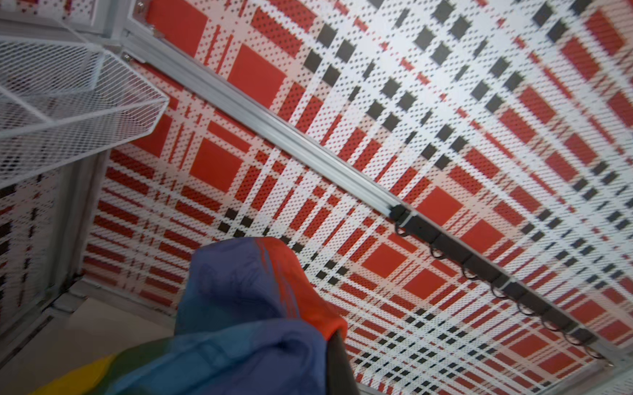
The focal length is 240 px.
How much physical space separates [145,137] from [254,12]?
9.38 inches

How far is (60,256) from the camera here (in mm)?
432

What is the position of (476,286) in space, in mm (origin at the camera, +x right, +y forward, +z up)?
(345, 529, -180)

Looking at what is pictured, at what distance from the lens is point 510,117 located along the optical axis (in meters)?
0.368

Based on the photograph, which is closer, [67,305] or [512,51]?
[512,51]

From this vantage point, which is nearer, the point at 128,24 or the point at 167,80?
the point at 128,24

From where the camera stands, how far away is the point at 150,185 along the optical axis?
0.415m

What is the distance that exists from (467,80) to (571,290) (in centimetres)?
51.3

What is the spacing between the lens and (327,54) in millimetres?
331

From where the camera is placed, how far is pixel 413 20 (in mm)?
314

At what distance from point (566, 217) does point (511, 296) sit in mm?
168

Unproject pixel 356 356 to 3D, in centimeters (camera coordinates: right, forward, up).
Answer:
(10.7, 65.5, -39.8)

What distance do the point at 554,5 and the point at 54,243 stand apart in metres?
0.822

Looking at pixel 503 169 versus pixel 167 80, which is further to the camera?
pixel 503 169

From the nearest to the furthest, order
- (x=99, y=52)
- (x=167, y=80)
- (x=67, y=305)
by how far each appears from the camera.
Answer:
(x=99, y=52) → (x=167, y=80) → (x=67, y=305)

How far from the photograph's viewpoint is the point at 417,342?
2.056 feet

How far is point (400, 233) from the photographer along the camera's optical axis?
46.0 cm

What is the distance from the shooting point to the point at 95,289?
0.485 m

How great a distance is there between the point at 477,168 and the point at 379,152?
167mm

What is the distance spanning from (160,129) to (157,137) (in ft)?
0.044

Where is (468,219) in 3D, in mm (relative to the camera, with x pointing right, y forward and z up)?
(278, 447, -39)

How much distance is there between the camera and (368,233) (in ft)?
1.534

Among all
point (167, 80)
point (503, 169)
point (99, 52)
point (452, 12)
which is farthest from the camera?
point (503, 169)
